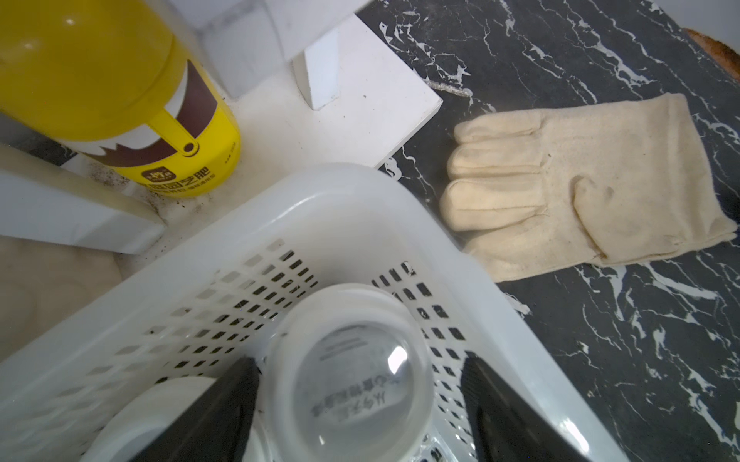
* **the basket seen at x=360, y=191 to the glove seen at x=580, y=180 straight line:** 0.22 metres
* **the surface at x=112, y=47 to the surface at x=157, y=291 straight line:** 0.08 metres
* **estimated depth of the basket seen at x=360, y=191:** 0.10 metres
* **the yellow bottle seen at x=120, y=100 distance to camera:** 0.10 metres
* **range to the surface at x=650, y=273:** 0.21 metres
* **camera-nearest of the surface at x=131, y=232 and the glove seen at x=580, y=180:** the surface at x=131, y=232
